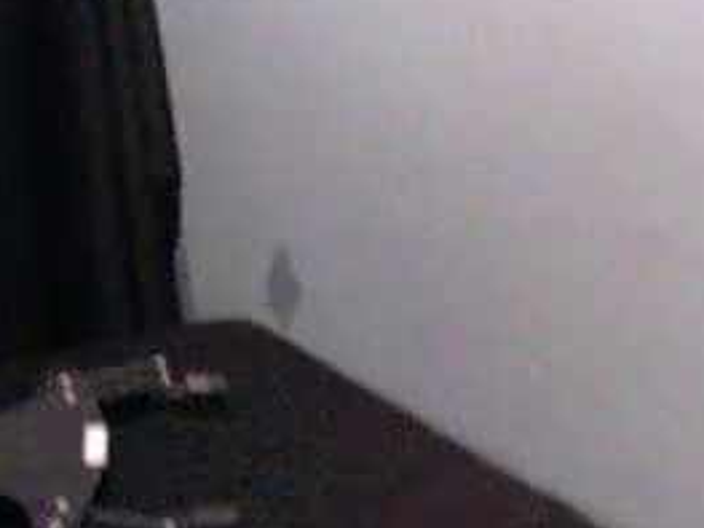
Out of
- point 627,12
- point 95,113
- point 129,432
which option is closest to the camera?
point 627,12

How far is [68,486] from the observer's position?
428 millimetres

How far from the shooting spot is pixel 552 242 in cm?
60.2

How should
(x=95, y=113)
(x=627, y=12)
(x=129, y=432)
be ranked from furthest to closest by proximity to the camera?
1. (x=95, y=113)
2. (x=129, y=432)
3. (x=627, y=12)

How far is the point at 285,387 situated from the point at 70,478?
15.47 inches

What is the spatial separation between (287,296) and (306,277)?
44mm

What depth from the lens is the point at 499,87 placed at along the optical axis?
0.617m

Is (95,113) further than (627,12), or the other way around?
(95,113)

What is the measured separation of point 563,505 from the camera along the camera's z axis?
621 mm

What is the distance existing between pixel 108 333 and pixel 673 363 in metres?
0.673

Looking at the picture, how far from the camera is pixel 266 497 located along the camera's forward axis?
0.665m

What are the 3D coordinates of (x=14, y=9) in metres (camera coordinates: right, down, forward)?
(-0.297, -0.226, 1.004)

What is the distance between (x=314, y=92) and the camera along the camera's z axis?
2.645 feet

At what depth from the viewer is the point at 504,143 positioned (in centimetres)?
62.2

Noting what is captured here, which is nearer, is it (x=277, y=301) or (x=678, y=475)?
(x=678, y=475)

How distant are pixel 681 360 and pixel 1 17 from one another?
0.723m

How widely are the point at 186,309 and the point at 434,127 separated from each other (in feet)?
1.694

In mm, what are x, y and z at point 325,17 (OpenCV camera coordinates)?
(-17, -175, 772)

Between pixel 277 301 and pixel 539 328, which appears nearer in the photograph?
pixel 539 328

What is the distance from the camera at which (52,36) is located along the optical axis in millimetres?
1020

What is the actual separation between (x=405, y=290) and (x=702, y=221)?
28.7 cm

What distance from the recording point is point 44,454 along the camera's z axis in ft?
1.449

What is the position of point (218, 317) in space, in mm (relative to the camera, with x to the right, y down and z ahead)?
(-127, 53, 1053)
